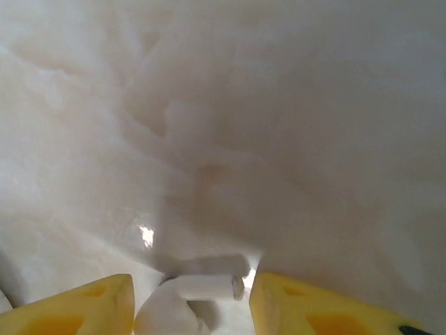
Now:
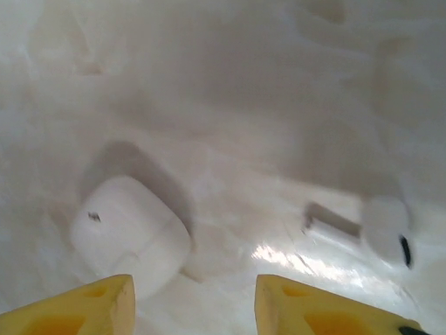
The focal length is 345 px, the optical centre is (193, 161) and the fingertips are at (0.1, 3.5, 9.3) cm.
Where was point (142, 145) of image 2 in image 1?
out of view
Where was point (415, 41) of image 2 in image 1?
[234, 172]
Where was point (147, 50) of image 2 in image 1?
out of view
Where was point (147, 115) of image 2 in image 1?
out of view
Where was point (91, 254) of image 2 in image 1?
out of view
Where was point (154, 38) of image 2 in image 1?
out of view
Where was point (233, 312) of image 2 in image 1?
out of view
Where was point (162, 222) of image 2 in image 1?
out of view
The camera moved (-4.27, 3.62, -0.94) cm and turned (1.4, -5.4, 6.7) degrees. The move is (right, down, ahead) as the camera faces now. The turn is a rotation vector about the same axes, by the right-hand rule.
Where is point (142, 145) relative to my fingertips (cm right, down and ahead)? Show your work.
Same point in image 1: out of view, so can't triangulate
Depth ≈ 13.6 cm
Right of the camera = (x - centre x) · depth / focal length = (142 - 193) · 13.6 / 345 = -2.0 cm
Down from the camera = (y - centre y) · depth / focal length = (145 - 161) · 13.6 / 345 = -0.6 cm
From the fingertips = (right, down, depth) - fingertips = (-2.0, -0.6, 13.6) - (0.1, 3.5, 9.3) = (-2.1, -4.1, 4.3) cm
Between the fingers? no
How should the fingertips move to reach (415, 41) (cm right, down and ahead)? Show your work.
Same point in image 1: (234, 172)
Lens distortion: small
With the camera's turn undone = (234, 172) rotated by (-1.4, 5.4, -6.7) degrees = (269, 174)
Disparity in x = 269 - 415 = -146 px
Pixels from centre = 269 - 193 = 76 px
Depth = (focal length · move right - pixels from centre · move ahead) / disparity = (345 · (-4.27) - 76 · (-0.94)) / (-146) = (-1473.15 - (-71.44)) / (-146) = -1401.71 / (-146) = 9.6 cm
Right of the camera = (x - centre x) · depth / focal length = (415 - 193) · 9.6 / 345 = 6.2 cm
Down from the camera = (y - centre y) · depth / focal length = (41 - 161) · 9.6 / 345 = -3.3 cm
From the fingertips = (right, down, depth) - fingertips = (6.2, -3.3, 9.6) - (0.1, 3.5, 9.3) = (6.1, -6.8, 0.3) cm
Between the fingers? no
